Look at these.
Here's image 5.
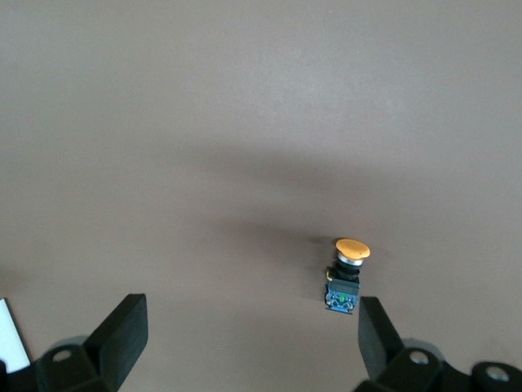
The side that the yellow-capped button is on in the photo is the right.
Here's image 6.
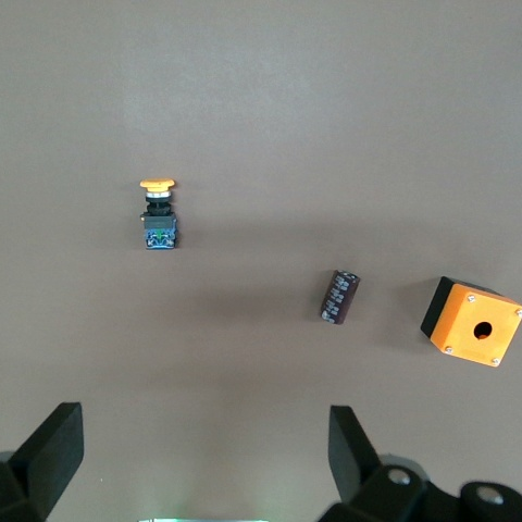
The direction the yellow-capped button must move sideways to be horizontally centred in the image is right.
